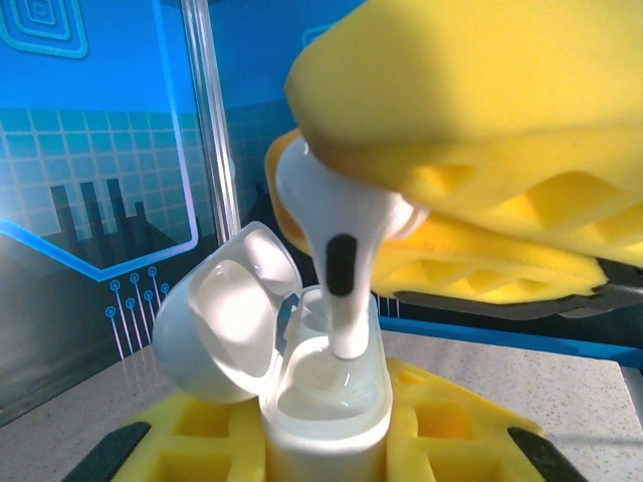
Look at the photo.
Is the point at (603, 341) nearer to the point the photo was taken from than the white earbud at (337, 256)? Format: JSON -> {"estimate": false}
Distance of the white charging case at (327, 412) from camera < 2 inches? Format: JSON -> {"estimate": false}
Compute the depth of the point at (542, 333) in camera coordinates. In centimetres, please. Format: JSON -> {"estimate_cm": 60.7}
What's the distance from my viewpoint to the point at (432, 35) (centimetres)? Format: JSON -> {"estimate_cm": 3.8}
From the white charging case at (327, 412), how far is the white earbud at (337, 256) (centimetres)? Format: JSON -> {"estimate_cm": 2.7}
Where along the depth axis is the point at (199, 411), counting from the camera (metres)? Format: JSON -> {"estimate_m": 0.071}
